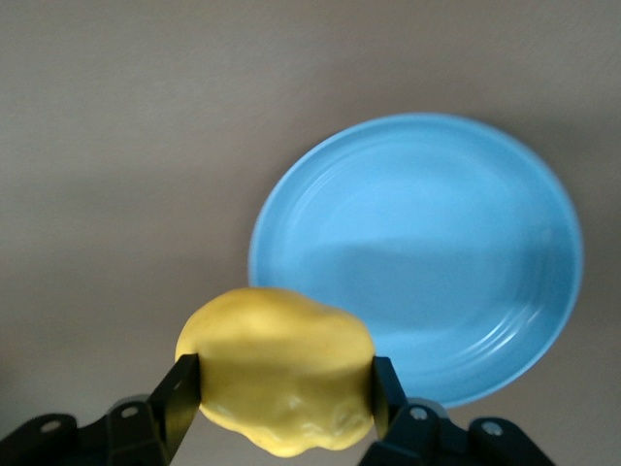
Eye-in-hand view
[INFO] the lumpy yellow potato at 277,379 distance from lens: 14.0 centimetres
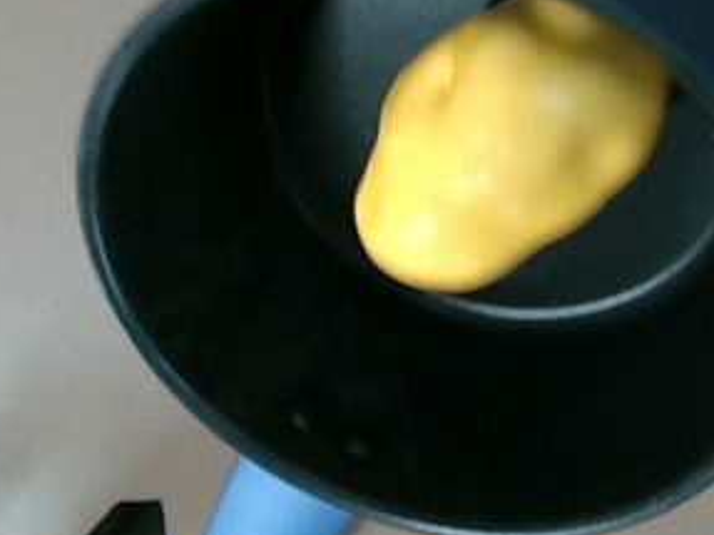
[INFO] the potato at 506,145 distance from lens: 22.2 centimetres
